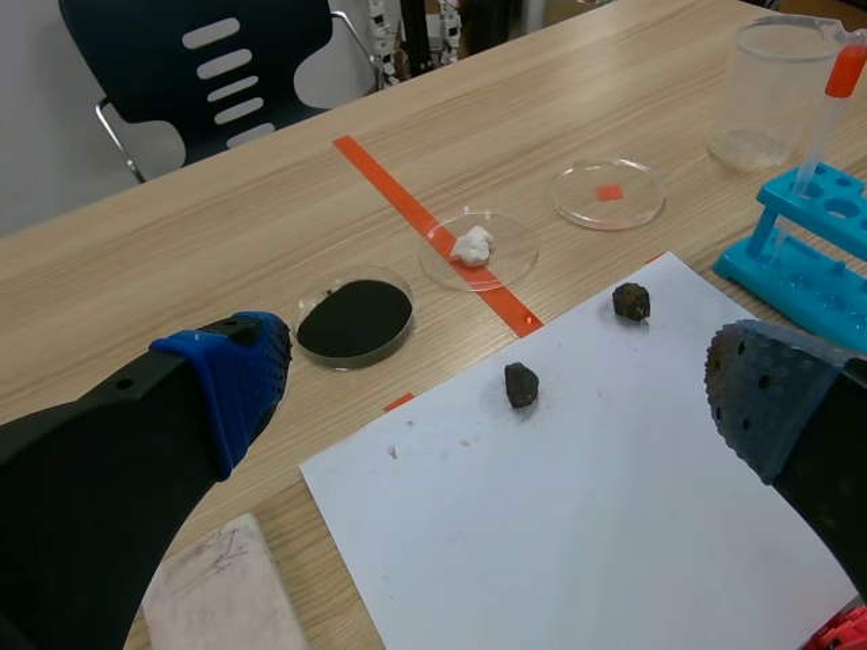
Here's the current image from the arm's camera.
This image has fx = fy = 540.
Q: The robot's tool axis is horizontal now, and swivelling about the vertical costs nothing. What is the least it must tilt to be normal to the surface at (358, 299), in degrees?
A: 87
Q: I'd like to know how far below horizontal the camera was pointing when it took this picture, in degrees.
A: 49
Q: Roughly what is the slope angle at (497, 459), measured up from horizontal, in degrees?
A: 0
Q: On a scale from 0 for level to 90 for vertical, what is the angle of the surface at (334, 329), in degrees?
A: 3
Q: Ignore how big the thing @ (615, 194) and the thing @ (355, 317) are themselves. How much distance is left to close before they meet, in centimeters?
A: 14.5
